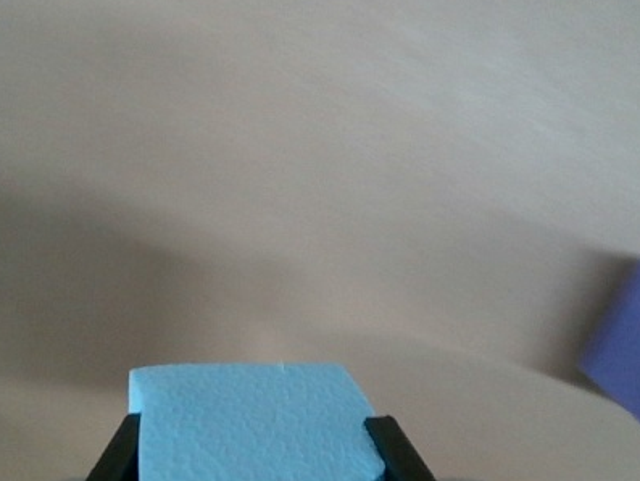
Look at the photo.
I'm checking: point (381, 447) further than 20 centimeters from the camera?
1: No
2: Yes
-> 1
distance from camera to point (336, 254)?
1: 25.9 centimeters
2: 54.1 centimeters
-> 1
Depth reading at point (55, 407)?
1: 52.8 centimeters
2: 105.8 centimeters
3: 13.1 centimeters
4: 26.3 centimeters
-> 4
Not the pixel distance, the real one: how far is point (381, 447) from point (124, 265)?
1: 9.3 centimeters
2: 23.1 centimeters
3: 14.7 centimeters
4: 5.9 centimeters
-> 3
What's the distance to point (197, 278) from the camera position?
1: 48.6 centimeters
2: 25.4 centimeters
-> 2
Quick one: depth of point (452, 354)?
1: 16.5 centimeters
2: 27.9 centimeters
-> 2
